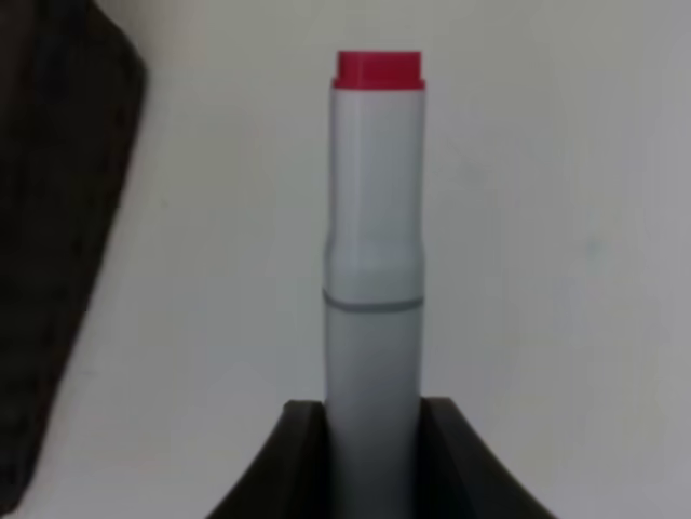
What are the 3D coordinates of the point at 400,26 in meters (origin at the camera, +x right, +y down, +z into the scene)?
(0.020, -0.095, 0.265)

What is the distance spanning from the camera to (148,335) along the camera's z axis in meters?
0.30

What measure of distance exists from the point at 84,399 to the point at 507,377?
191mm

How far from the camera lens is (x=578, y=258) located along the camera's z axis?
24.7 cm

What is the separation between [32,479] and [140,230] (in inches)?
5.06

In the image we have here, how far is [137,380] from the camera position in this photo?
11.68 inches

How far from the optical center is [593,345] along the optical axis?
0.24m

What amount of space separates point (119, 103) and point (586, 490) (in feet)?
0.80

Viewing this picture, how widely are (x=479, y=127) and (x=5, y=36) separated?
6.65 inches

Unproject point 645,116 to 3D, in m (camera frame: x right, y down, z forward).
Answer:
(0.107, -0.053, 0.240)

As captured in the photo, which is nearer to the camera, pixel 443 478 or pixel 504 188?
pixel 443 478

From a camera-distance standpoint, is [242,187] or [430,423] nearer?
[430,423]

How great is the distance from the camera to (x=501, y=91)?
0.25 metres

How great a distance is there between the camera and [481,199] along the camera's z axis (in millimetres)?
257

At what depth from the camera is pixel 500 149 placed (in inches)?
10.01

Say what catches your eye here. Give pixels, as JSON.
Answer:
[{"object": "marker", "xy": [374, 271]}]

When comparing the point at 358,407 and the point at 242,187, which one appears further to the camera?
the point at 242,187

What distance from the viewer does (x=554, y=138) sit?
0.25 meters
